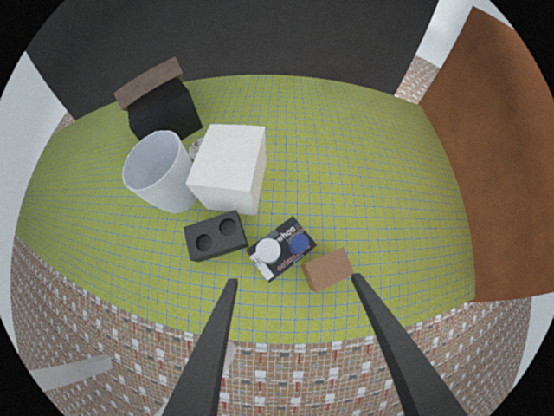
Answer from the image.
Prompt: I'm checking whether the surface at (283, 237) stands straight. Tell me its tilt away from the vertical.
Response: roughly 90°

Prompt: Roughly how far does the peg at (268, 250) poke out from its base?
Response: roughly 1.5 in

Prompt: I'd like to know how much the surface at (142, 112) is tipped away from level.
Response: roughly 0°

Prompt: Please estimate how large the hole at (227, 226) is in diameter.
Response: roughly 0.9 in

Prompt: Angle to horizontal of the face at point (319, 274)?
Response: roughly 0°

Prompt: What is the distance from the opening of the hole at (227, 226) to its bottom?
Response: roughly 0.4 in

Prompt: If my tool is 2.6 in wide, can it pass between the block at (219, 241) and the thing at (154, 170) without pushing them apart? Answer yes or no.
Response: no

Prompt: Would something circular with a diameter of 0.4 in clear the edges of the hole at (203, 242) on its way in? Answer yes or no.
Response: yes

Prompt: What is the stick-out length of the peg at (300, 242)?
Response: roughly 1.2 in

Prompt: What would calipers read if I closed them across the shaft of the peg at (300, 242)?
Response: roughly 0.8 in

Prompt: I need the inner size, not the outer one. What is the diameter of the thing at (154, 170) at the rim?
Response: roughly 3.4 in

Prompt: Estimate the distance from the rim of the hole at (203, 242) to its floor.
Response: roughly 0.4 in

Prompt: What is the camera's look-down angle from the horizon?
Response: roughly 69°

